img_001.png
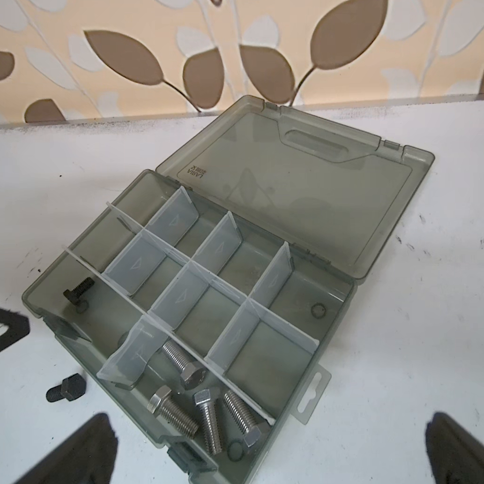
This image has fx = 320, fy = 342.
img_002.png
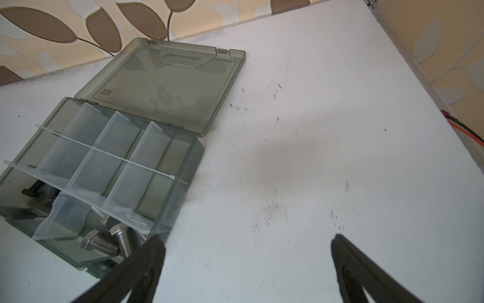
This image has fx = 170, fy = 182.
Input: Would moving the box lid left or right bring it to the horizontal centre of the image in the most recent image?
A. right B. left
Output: A. right
